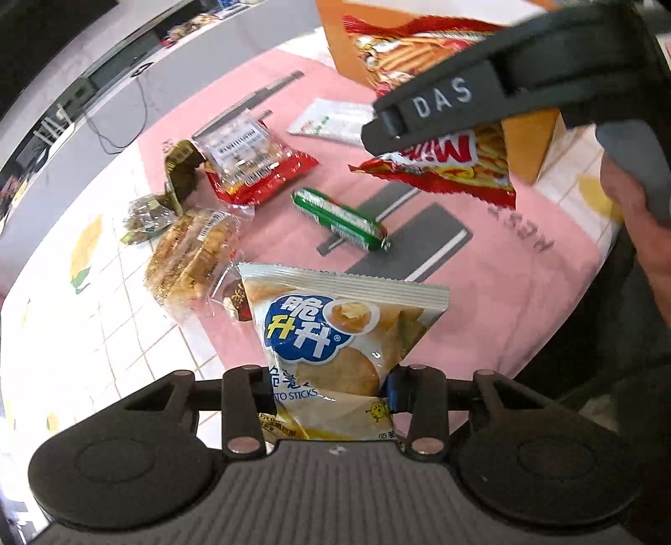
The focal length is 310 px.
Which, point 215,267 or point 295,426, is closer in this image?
point 295,426

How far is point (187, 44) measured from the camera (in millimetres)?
986

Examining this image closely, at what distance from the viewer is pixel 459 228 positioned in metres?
0.217

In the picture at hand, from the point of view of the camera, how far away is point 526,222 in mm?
206

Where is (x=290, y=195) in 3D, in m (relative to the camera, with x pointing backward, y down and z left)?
(-0.266, -0.075, 0.041)

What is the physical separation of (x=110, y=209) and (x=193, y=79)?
48.27 inches

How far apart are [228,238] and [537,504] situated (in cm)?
24.2

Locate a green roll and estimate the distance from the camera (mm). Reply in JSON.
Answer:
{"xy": [340, 220], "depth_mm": 220}

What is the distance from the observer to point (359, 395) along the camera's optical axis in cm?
10.2

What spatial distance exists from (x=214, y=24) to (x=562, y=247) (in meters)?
1.603

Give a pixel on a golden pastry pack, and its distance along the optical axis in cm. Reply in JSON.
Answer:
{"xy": [193, 256], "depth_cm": 22.2}

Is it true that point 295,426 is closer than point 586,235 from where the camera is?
Yes

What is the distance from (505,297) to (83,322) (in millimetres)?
420

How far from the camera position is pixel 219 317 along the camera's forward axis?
233mm

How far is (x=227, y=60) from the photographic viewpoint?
1.163 m

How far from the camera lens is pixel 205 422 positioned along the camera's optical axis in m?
0.201

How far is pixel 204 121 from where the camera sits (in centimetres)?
36.6

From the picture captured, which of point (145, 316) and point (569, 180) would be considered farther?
point (145, 316)

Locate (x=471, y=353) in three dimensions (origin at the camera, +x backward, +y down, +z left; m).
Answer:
(-0.182, 0.046, -0.084)
